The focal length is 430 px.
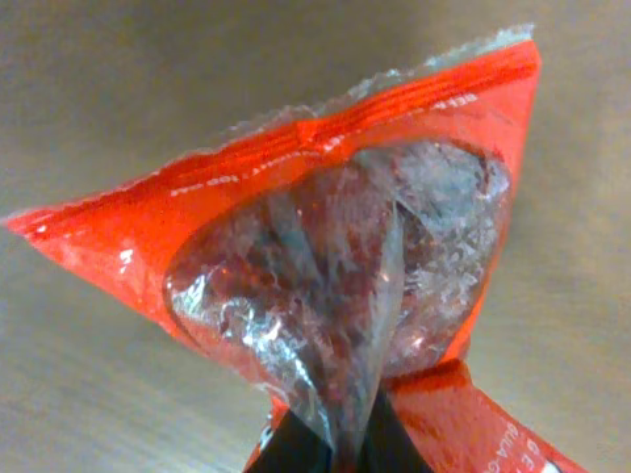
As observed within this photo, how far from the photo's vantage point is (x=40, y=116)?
0.129m

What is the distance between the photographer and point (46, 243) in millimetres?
133

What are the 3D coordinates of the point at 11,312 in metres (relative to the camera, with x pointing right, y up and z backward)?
(-0.093, -0.023, -0.135)

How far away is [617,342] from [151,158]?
0.603 feet

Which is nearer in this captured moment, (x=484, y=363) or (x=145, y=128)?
(x=145, y=128)

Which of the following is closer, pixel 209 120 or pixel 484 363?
pixel 209 120

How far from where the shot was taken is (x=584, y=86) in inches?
5.76

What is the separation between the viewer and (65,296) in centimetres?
13.6

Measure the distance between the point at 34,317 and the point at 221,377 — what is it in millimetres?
60

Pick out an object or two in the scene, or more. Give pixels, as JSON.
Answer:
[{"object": "red snack bag", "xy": [318, 250]}]

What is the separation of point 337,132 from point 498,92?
60 millimetres

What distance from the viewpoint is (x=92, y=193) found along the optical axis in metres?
0.133

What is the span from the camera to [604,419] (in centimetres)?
16.5

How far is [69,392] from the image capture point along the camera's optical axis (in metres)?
0.140

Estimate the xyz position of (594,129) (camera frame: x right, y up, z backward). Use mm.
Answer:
(102, 39, -149)

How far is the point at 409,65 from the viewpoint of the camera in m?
0.139
